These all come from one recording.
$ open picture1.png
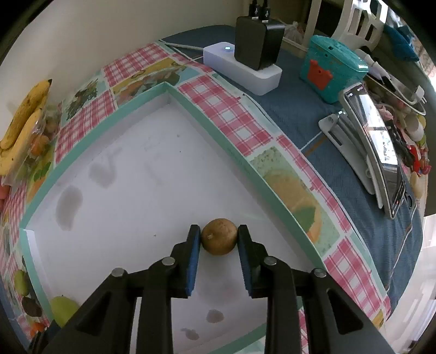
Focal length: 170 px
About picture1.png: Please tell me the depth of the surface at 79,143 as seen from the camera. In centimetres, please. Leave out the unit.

12.5

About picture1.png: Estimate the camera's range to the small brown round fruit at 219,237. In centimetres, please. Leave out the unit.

10.6

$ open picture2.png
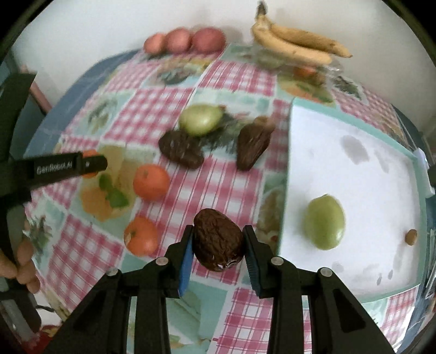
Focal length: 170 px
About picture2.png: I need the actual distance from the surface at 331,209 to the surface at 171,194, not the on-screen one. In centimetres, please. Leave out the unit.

15.6

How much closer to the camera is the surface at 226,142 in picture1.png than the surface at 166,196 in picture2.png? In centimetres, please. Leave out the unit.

5.0

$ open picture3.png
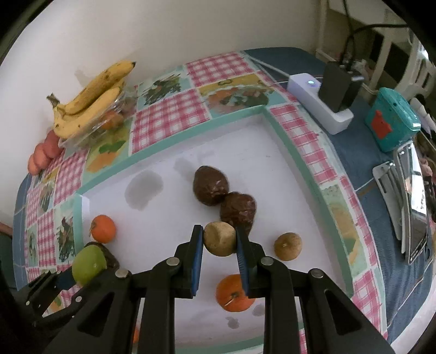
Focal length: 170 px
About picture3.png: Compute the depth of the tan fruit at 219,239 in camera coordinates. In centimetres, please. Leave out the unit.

10.2

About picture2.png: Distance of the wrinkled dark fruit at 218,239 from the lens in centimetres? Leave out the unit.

9.3

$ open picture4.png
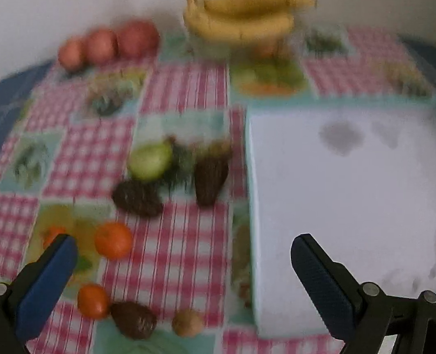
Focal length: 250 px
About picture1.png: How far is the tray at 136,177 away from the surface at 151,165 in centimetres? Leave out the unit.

1.9

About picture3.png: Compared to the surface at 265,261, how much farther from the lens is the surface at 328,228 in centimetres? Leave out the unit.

5.5

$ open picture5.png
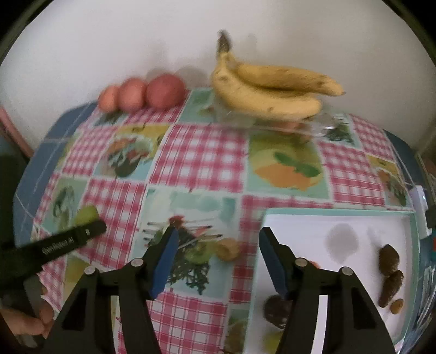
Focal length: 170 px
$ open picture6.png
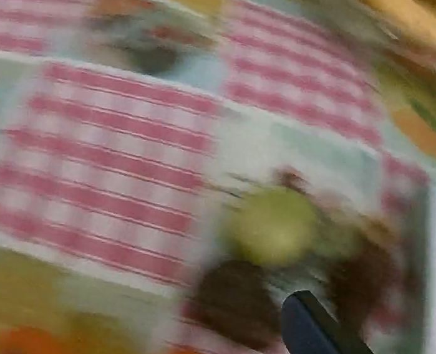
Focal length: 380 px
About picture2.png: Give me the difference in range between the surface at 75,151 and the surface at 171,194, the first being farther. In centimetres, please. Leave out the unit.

4.0

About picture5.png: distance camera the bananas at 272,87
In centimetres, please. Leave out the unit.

20.5

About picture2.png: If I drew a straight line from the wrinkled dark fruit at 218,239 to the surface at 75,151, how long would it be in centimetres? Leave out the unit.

29.6

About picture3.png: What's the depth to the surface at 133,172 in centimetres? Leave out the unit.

20.3

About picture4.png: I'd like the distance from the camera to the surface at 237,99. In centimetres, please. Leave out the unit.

31.5

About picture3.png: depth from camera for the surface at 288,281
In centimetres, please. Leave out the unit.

6.1

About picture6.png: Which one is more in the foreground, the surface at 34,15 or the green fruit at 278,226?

green fruit at 278,226

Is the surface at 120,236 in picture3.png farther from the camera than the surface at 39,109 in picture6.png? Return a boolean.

false

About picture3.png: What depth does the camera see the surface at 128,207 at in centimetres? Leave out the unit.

19.0

